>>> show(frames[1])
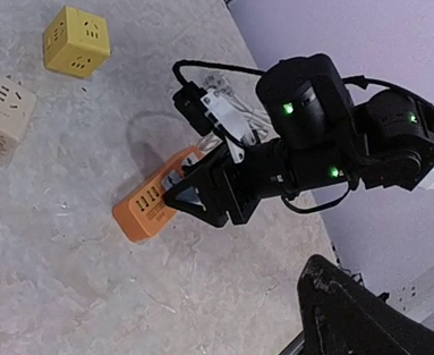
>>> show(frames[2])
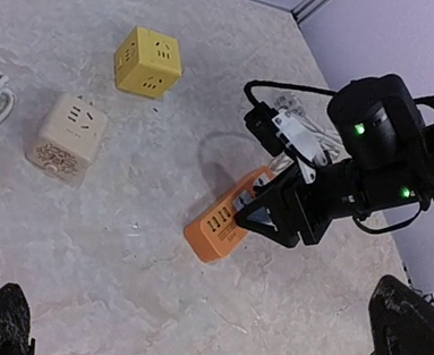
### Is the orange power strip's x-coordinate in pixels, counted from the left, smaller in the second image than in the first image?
no

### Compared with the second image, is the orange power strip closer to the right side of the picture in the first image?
no

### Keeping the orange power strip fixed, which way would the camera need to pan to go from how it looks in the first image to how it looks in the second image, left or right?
left

